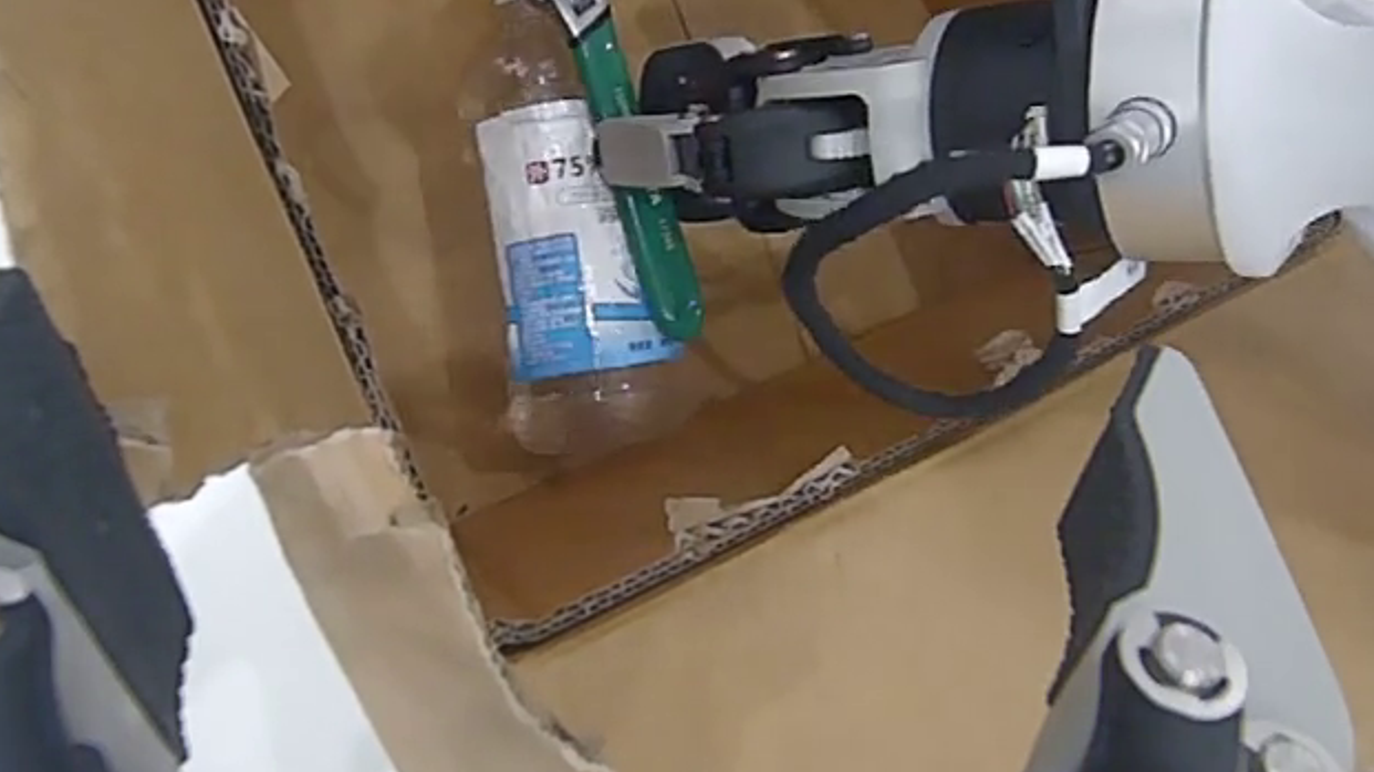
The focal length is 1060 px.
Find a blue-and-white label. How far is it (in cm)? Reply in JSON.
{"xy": [571, 284], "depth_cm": 34.8}
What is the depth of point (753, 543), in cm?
26.4
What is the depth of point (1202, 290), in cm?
30.6
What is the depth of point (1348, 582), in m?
0.270
